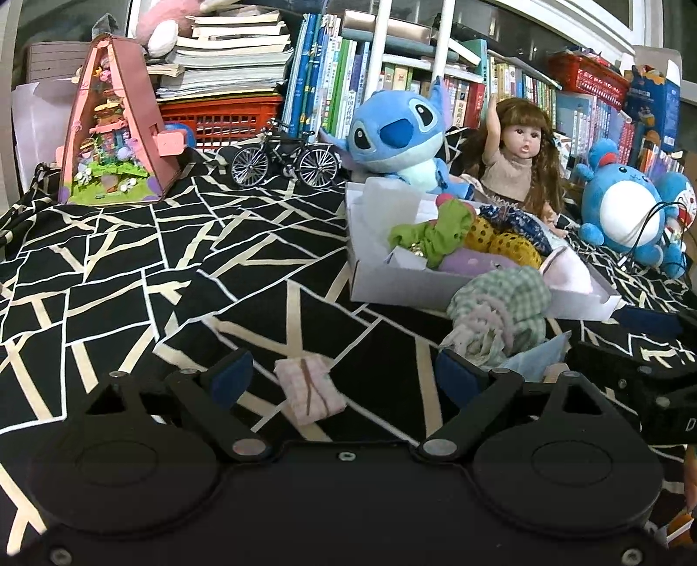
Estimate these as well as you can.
**Question:** Find the real distance, not the image one, between the spot at (118, 41) and the green checked cloth at (500, 314).
[A] 521 millimetres
[B] 770 millimetres
**Answer:** A

**Question:** Give an estimate of the distance between the spot at (244, 16) and the spot at (404, 247).
[A] 484 millimetres
[B] 267 millimetres
**Answer:** A

**Question:** How far off is the small pink folded cloth at (309, 389) from the spot at (289, 52)?
[A] 721 millimetres
[B] 482 millimetres
**Answer:** B

**Question:** How far apart, point to point, are the spot at (208, 201) and the spot at (616, 263)?
[A] 1427 millimetres
[B] 678 millimetres
**Answer:** B

**Question:** From the camera's viewpoint, is the small pink folded cloth at (309, 389) closer in than the green checked cloth at (500, 314)?
[A] Yes
[B] No
**Answer:** A

**Question:** I want to know how far the spot at (208, 201) is from the camera.
[A] 400 millimetres
[B] 1849 millimetres
[C] 860 millimetres
[D] 186 millimetres
**Answer:** A

**Question:** Depth estimate for the spot at (616, 263), please.
[A] 437 millimetres
[B] 276 millimetres
**Answer:** A

